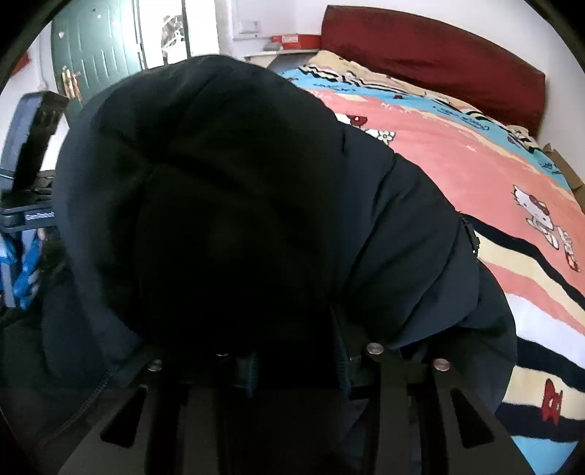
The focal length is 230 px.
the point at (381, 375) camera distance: 6.0 centimetres
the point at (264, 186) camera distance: 9.4 centimetres
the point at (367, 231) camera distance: 10.6 centimetres
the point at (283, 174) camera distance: 9.6 centimetres
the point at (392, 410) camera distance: 4.6 centimetres
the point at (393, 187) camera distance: 11.0 centimetres
